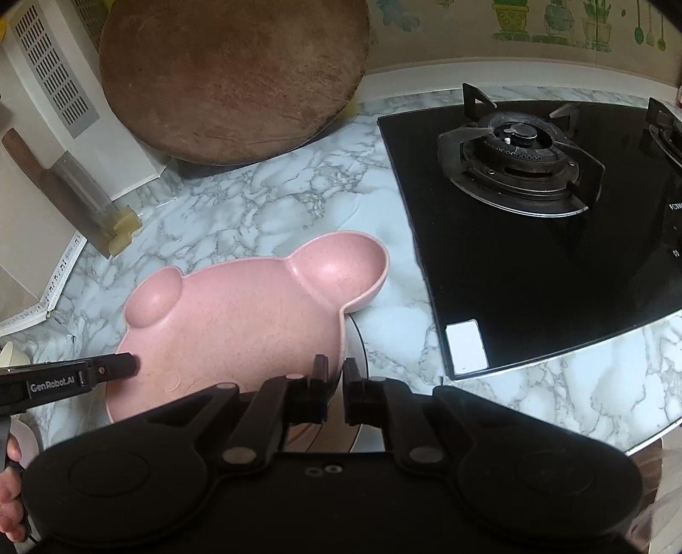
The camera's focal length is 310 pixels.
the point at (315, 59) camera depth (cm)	33
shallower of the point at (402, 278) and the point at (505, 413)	point at (505, 413)
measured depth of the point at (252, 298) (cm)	22
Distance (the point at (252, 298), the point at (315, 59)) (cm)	33
